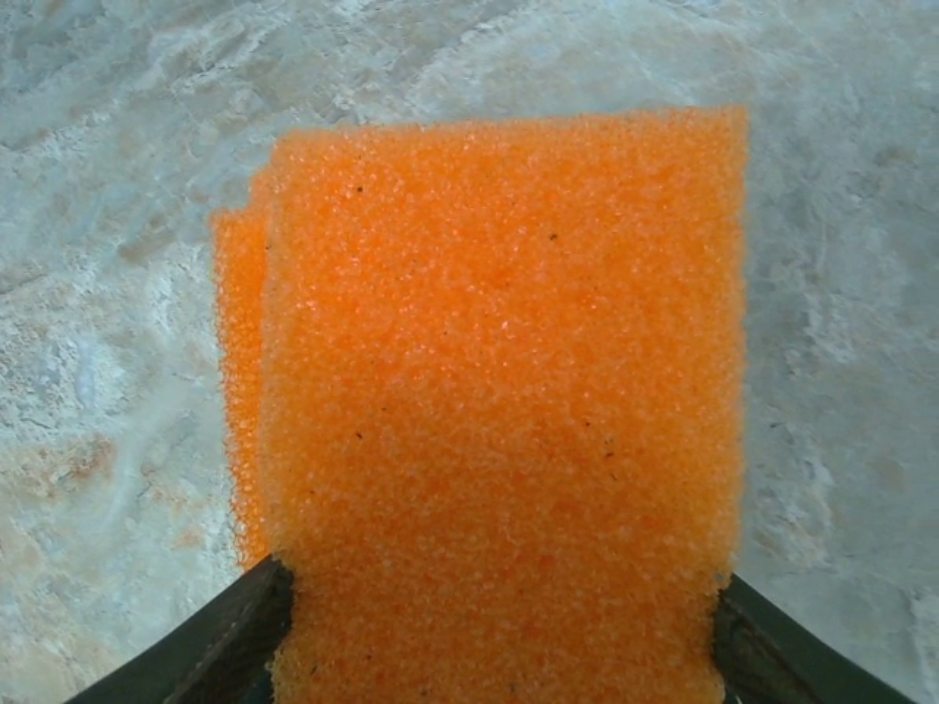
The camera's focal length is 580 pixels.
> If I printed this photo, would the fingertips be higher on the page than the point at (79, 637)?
yes
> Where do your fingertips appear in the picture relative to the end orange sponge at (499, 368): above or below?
below
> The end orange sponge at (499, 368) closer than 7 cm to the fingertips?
yes
